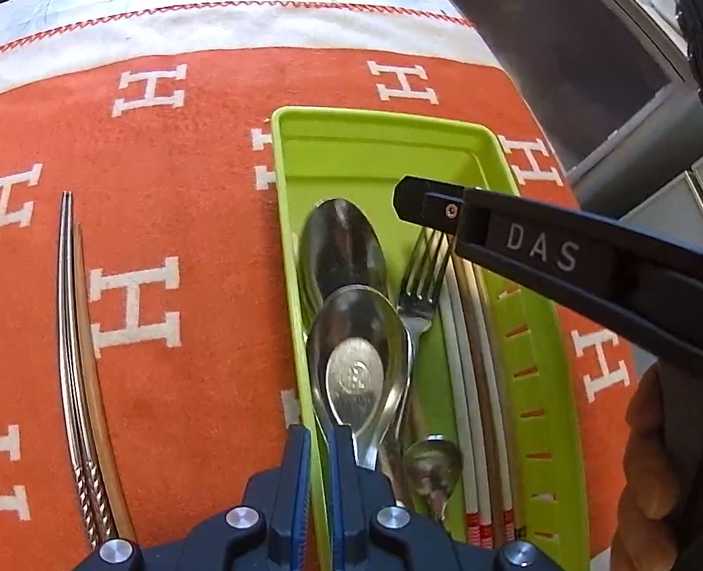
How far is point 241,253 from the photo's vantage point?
197 mm

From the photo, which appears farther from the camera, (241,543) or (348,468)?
(348,468)

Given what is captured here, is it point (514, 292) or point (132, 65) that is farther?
point (132, 65)

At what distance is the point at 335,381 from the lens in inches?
6.22

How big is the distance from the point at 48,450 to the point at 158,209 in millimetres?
132

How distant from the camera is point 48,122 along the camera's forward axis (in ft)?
0.653

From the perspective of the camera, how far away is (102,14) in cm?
25.2

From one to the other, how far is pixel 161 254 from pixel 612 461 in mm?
287

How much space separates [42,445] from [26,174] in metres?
0.157

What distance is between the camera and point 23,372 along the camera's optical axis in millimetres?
147

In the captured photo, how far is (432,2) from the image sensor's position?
1.192 ft

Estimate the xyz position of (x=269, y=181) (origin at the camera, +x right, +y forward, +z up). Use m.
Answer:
(-0.044, 0.217, 0.057)

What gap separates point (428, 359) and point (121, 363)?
0.144 metres

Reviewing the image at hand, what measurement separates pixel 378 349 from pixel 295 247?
0.225 feet

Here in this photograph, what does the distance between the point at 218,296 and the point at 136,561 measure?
0.142 metres

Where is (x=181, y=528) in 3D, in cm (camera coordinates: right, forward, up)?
(-7.1, 14.3, -10.2)

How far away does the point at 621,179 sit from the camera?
1.803ft

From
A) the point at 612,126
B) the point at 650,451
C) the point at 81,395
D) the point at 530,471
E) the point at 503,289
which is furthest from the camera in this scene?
the point at 612,126

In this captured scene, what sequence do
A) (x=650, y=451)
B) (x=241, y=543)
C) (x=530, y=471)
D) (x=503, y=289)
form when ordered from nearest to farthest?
(x=241, y=543)
(x=650, y=451)
(x=530, y=471)
(x=503, y=289)

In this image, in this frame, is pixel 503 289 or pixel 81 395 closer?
pixel 81 395

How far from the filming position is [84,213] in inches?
7.24

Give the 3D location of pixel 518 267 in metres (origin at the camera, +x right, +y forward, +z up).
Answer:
(0.035, 0.082, 0.004)

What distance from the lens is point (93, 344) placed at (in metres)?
0.162
